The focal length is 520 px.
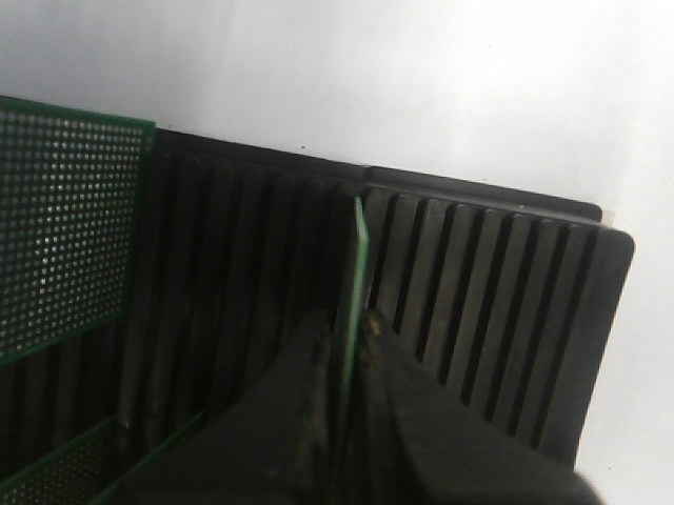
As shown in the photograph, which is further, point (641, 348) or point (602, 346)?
point (641, 348)

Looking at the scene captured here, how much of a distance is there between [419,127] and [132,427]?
142 millimetres

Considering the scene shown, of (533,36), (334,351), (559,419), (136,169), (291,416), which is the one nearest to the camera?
(291,416)

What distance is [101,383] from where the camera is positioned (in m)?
0.161

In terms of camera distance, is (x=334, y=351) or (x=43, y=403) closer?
(x=334, y=351)

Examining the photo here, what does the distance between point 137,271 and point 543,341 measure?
0.428ft

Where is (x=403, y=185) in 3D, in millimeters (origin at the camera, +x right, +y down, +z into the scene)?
(24, -16, 190)

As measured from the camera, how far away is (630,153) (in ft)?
0.661

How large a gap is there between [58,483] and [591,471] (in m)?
0.193

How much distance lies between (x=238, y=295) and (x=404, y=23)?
0.379 ft

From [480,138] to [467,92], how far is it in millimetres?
18

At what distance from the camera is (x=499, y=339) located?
0.549 feet

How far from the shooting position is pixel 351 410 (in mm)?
102

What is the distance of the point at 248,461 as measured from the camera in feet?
0.197

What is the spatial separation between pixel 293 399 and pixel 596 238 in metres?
0.124

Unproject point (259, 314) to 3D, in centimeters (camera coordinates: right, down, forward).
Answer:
(-2.5, 2.7, 16.2)

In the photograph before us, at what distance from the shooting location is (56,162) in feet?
0.398

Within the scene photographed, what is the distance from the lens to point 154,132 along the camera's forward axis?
0.157 m

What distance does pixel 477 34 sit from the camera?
0.194 metres

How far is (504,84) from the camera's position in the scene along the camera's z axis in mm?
196

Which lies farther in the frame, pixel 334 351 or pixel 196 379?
pixel 196 379

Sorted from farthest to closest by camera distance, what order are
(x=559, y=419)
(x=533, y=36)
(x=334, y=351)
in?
(x=533, y=36)
(x=559, y=419)
(x=334, y=351)

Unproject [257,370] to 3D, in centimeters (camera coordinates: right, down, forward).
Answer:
(-2.6, 4.5, 16.4)
